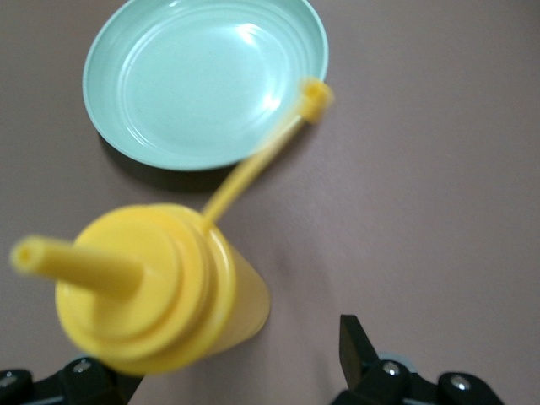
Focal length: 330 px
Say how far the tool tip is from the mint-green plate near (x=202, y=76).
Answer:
about 212 millimetres
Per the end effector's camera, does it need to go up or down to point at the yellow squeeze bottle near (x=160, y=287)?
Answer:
up
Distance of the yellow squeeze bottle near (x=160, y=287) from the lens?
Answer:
about 83 millimetres
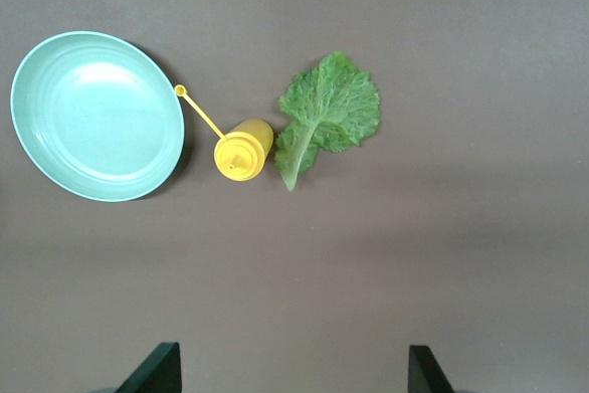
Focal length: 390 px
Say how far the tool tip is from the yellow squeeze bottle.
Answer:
about 233 millimetres
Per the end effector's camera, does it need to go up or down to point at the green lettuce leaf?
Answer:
up
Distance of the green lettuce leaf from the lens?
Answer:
about 473 millimetres
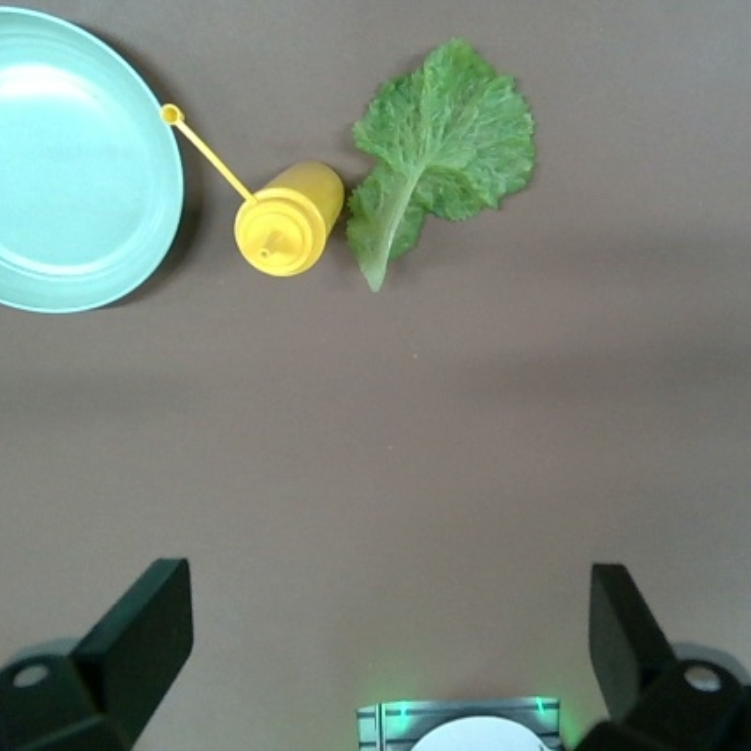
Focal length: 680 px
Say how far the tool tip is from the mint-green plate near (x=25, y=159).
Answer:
about 448 millimetres
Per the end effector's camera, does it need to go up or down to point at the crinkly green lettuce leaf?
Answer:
up
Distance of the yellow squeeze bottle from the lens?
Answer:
about 345 millimetres
